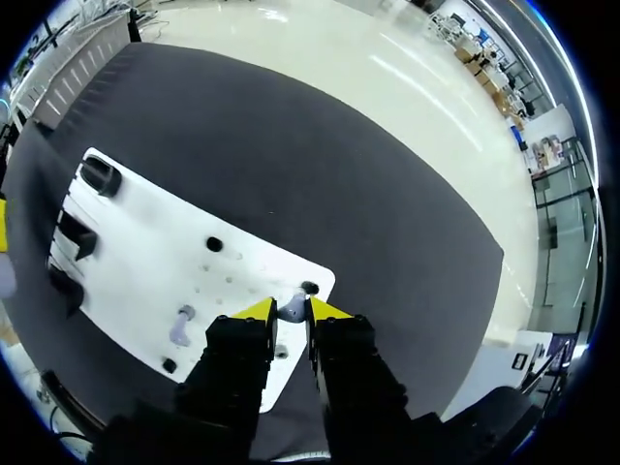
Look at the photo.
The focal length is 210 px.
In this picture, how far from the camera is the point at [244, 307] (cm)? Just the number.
14.8

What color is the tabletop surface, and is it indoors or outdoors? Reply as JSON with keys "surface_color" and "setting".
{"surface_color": "dark grey", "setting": "indoors"}

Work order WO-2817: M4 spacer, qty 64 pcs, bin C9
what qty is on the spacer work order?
The work order lists 64 pcs.

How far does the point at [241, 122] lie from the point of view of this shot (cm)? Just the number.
17.4

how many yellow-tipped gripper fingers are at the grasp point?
There are two yellow-tipped fingers.

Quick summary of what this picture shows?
A fisheye view of a gripper with yellow-tipped fingers holding a small grey part over a white board with black fittings, on a dark table in a bright indoor workspace.

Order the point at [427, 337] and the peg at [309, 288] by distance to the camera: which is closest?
peg at [309, 288]

